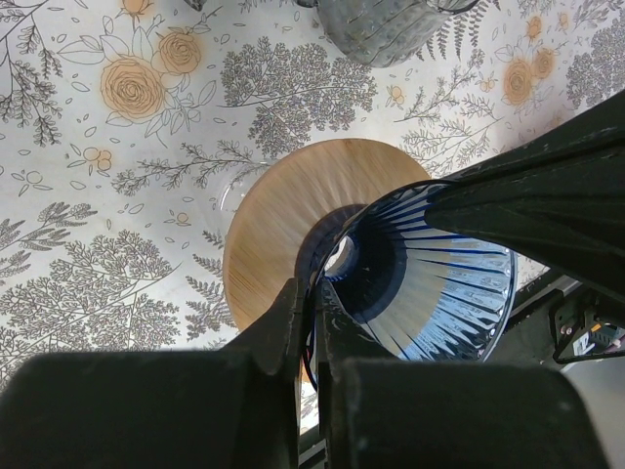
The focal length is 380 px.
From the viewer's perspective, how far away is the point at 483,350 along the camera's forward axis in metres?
0.167

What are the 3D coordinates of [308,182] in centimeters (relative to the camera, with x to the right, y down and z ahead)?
(-0.2, -2.4, 16.3)

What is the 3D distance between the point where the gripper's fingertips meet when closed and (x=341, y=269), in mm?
60

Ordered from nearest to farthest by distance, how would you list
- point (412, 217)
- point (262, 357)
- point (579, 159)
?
point (262, 357) < point (579, 159) < point (412, 217)

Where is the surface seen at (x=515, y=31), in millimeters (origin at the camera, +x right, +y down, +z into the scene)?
(202, -207, 377)

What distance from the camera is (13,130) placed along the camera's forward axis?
9.13 inches

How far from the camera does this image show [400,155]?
180 millimetres

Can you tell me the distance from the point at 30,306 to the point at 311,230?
0.216 meters

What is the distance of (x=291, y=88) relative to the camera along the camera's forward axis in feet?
0.976

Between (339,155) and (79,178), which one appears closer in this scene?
(339,155)

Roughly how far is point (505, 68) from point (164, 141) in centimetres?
33.7

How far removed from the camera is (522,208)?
4.65 inches

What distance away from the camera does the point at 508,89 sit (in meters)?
0.389

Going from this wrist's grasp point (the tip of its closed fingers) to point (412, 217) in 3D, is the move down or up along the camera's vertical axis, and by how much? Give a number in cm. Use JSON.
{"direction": "up", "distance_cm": 2.8}

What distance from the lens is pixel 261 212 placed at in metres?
0.157

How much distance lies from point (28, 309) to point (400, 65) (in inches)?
13.55

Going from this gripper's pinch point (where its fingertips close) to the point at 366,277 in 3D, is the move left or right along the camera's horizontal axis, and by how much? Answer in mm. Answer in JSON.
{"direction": "right", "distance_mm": 29}

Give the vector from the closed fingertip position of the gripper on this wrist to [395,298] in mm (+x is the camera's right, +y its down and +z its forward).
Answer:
(42, 11, 40)

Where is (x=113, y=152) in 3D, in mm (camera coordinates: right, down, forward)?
(-136, -58, 257)

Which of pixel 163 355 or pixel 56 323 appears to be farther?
pixel 56 323

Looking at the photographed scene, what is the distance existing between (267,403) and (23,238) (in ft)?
0.890

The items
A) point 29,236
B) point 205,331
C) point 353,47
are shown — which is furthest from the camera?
point 205,331

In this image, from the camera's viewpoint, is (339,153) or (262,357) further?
(339,153)

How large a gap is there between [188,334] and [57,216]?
12.8cm

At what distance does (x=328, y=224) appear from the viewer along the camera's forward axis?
0.554 ft

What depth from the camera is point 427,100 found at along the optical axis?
35.1cm

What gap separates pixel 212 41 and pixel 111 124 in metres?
0.091
